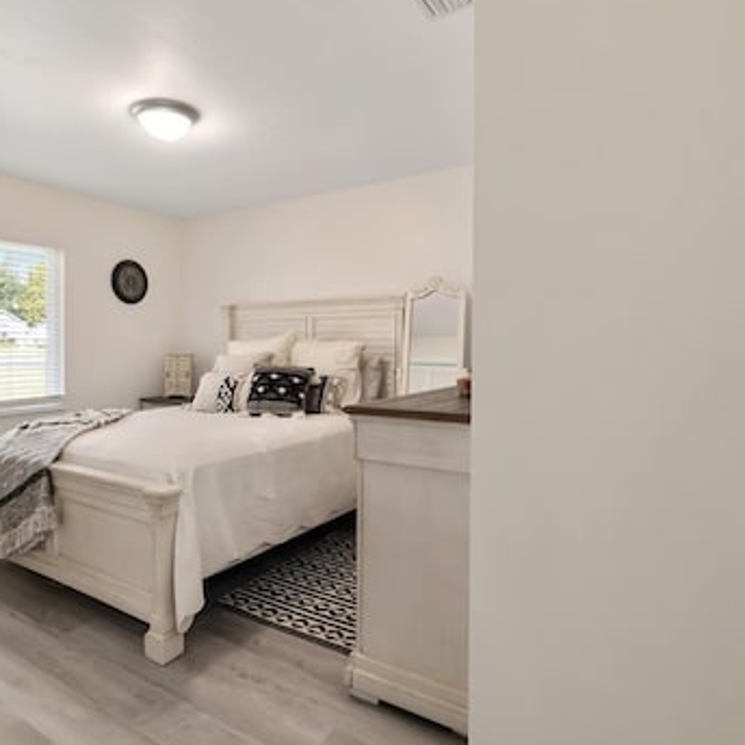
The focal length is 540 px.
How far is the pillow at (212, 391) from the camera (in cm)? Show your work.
Edges: (195, 391), (237, 391)
Actual size ≈ 29.4 cm
Apparent size = 237 - 195 = 42 px
Distance from the camera = focal length × actual size / apparent size = 540 × 29.4 / 42 = 378.0 cm
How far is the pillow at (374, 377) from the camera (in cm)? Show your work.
Edges: (374, 353), (374, 400)
Actual size ≈ 33.5 cm
Apparent size = 400 - 353 = 47 px
Distance from the camera = focal length × actual size / apparent size = 540 × 33.5 / 47 = 384.9 cm
